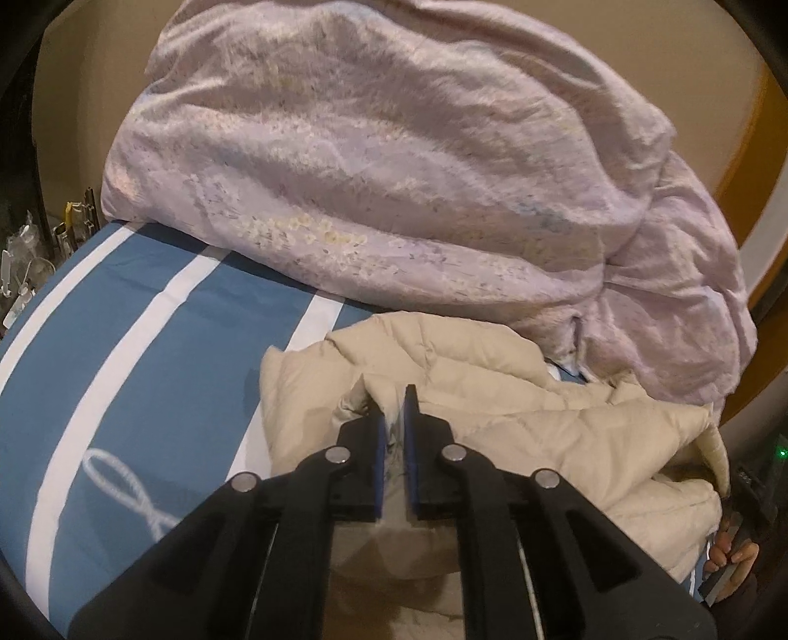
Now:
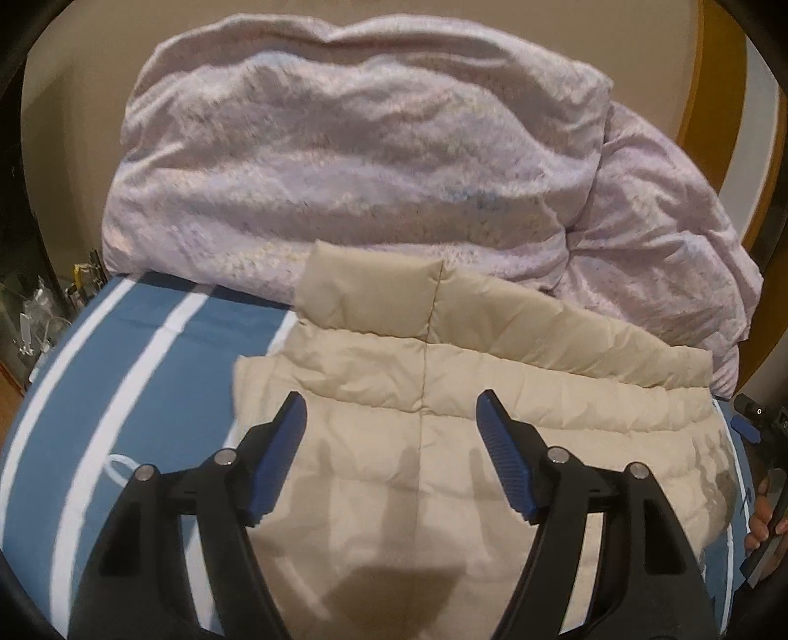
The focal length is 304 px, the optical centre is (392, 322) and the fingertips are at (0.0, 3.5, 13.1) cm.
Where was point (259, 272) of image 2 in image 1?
[290, 246]
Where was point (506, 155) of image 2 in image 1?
[580, 180]
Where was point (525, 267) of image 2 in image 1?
[567, 293]
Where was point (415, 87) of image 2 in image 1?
[508, 85]
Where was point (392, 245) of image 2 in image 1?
[445, 244]
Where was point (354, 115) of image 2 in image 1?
[438, 96]
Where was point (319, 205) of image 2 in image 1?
[377, 183]
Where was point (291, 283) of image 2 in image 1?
[326, 265]
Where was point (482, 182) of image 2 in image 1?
[552, 201]
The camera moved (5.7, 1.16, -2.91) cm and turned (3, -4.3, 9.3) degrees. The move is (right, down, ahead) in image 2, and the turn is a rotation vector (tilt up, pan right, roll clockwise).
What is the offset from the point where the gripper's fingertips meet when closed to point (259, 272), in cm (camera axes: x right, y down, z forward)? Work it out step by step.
Same point in image 1: (290, 246)
Lens distortion: too large to triangulate
Depth by eye: about 28.3 cm
Right of the camera: about -13.5 cm
Down from the camera: about -5.0 cm
Offset = (right, down, depth) - fingertips = (-13.5, -5.0, 28.3) - (0.0, 3.5, 13.1) = (-13.5, -8.5, 15.2) cm
Would the fingertips close on that exact spot? no
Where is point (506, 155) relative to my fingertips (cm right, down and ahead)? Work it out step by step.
Same point in image 1: (580, 180)
Lens distortion: too large to triangulate
Depth by eye: about 24.1 cm
Right of the camera: about 10.8 cm
Down from the camera: about -15.7 cm
Offset = (right, down, depth) - fingertips = (10.8, -15.7, 24.1) - (0.0, 3.5, 13.1) = (10.8, -19.2, 11.0) cm
Would the fingertips close on that exact spot? no
